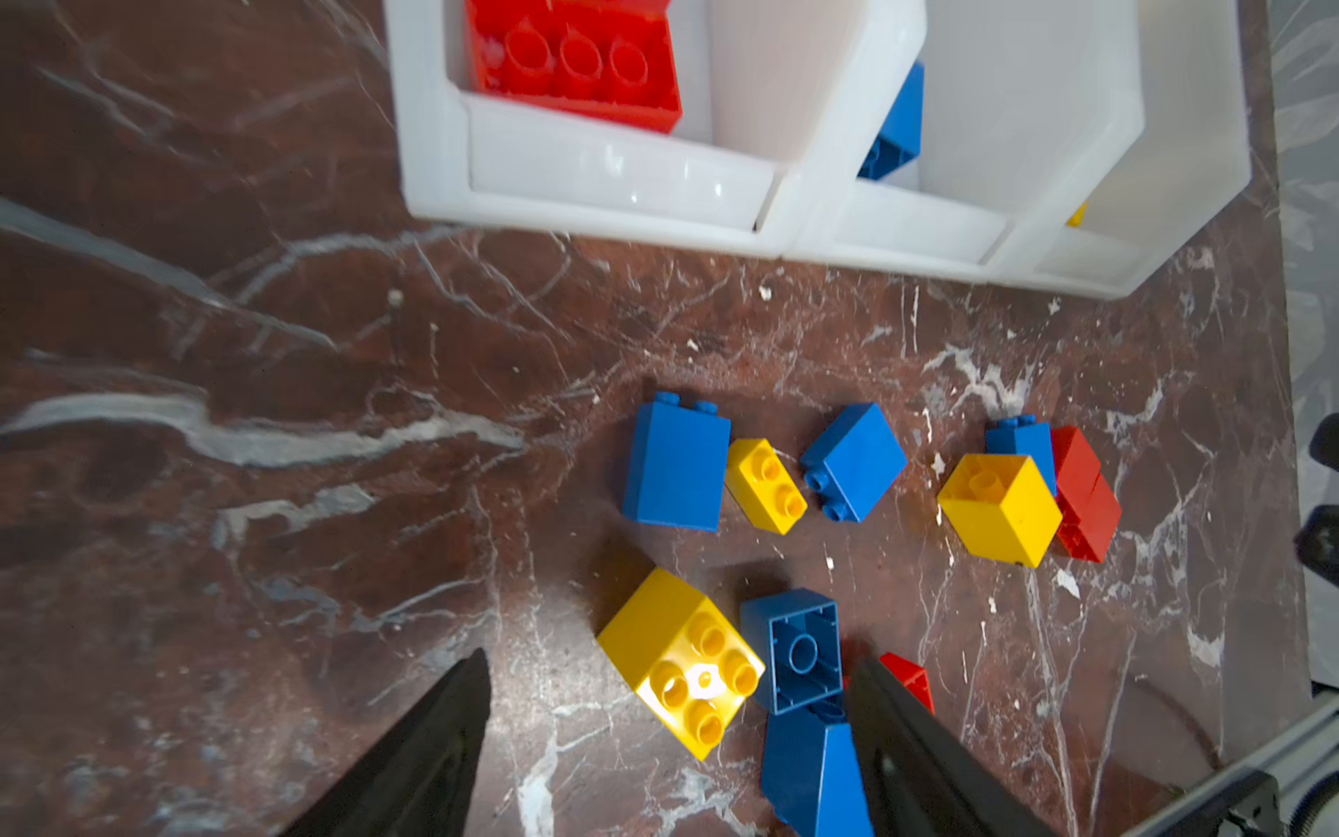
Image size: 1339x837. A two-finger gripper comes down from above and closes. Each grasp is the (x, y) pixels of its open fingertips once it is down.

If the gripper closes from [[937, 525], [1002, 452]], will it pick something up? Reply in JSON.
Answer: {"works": true}

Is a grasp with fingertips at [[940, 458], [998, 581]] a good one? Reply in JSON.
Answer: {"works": true}

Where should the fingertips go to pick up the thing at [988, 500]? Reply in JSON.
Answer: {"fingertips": [[949, 561], [1006, 451]]}

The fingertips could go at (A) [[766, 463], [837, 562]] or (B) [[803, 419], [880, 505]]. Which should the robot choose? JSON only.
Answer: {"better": "B", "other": "slips"}

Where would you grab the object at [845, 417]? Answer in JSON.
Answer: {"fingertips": [[817, 533], [866, 397]]}

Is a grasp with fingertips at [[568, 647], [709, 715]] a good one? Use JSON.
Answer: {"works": true}

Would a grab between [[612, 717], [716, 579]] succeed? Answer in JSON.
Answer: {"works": true}

